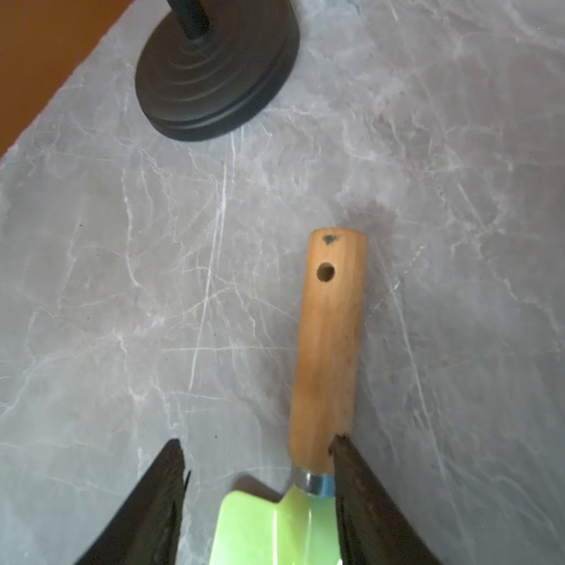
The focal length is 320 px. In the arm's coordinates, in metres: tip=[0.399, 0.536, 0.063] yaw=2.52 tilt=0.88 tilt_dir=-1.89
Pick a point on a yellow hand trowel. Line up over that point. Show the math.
Yellow hand trowel: pixel (267, 532)
Where the gripper would land: (282, 447)
Error right in the picture ≈ -0.011 m
Error up in the picture ≈ -0.029 m
Picture right, in the arm's axes = (cos(yaw), sin(yaw)) = (cos(2.52), sin(2.52)) = (-0.813, 0.582)
Picture up, in the arm's axes = (-sin(yaw), cos(yaw)) = (-0.582, -0.813)
Move = error right × picture right + error up × picture up = -0.011 × (-0.813, 0.582) + (-0.029) × (-0.582, -0.813) = (0.026, 0.017) m
New position = tip + move = (0.399, 0.536) + (0.026, 0.017) = (0.425, 0.553) m
Distance to move = √(0.026² + 0.017²) = 0.031 m
Lined up before moving (within 0.02 m)? 0.031 ≥ 0.02, so no
